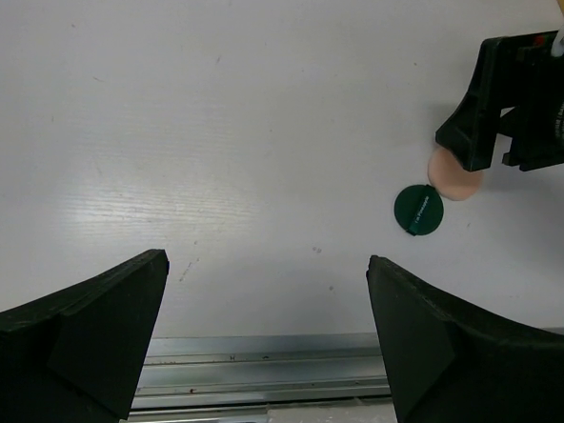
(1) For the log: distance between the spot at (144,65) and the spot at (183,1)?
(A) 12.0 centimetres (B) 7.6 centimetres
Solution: (B) 7.6 centimetres
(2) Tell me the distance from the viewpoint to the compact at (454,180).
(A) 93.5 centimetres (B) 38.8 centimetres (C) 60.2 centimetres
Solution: (B) 38.8 centimetres
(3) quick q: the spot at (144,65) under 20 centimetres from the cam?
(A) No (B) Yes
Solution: (A) No
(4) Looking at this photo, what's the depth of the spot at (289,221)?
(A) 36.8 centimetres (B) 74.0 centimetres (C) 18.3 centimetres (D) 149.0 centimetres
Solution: (A) 36.8 centimetres
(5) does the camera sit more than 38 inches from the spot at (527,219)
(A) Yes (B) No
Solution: (B) No
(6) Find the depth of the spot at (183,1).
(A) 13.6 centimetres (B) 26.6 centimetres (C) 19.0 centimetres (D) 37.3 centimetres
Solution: (D) 37.3 centimetres
